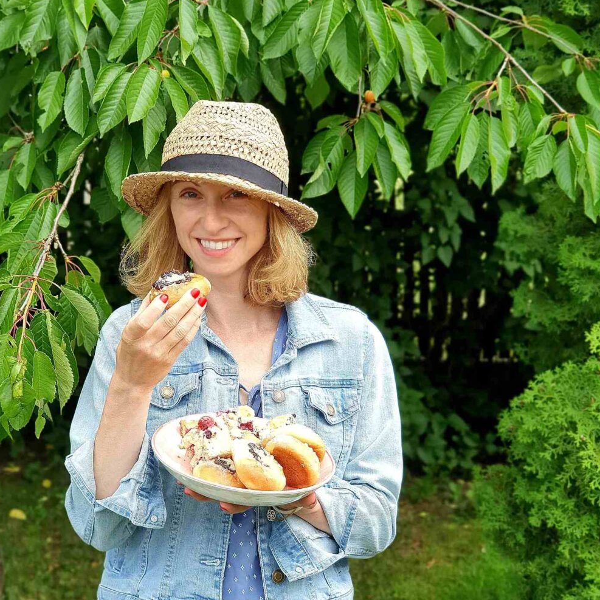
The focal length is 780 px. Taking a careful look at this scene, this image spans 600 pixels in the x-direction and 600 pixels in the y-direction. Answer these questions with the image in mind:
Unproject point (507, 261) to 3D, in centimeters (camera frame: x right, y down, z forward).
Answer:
(112, -21, 418)

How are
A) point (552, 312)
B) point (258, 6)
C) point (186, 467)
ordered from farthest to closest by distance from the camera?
point (552, 312) > point (258, 6) > point (186, 467)

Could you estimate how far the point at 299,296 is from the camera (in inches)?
69.6

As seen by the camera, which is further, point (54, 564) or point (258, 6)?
point (54, 564)

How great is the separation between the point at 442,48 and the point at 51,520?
11.2 ft

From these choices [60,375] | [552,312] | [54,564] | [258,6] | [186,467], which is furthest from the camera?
[54,564]

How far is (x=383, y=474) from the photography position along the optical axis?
1634 millimetres

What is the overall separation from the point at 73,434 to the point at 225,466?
37 cm

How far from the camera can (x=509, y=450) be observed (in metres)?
2.79

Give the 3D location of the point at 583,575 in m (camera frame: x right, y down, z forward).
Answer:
(0.91, 0.88, 2.49)

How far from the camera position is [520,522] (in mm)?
2726

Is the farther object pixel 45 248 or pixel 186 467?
pixel 45 248

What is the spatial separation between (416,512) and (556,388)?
2127 mm

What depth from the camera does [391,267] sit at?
4.44 metres

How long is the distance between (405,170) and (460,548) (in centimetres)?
261

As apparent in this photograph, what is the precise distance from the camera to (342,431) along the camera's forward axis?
1.66 metres

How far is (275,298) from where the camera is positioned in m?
1.73

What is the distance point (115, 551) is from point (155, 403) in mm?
326

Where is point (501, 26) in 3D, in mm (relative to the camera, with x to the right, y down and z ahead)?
(609, -828, 2351)

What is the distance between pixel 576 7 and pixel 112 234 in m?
2.37

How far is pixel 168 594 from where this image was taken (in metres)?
1.54

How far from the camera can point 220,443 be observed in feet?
4.63
